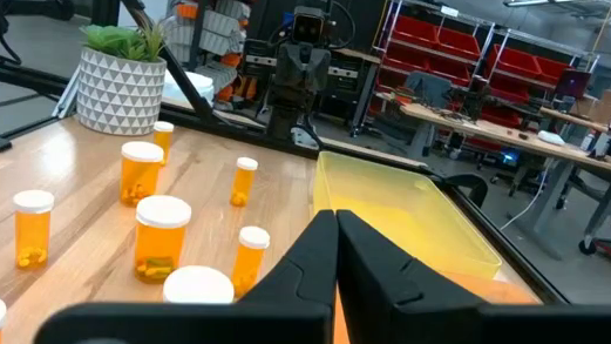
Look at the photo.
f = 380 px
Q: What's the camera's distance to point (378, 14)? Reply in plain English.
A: The camera is 4.08 m from point (378, 14).
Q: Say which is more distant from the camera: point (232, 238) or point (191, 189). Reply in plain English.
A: point (191, 189)
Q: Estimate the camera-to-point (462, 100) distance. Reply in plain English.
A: Roughly 2.85 m from the viewpoint.
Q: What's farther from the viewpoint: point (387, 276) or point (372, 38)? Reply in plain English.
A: Point (372, 38) is deeper.
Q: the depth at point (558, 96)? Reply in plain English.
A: That's 4.06 m.
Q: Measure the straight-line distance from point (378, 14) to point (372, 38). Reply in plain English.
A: Estimated: 0.25 m.
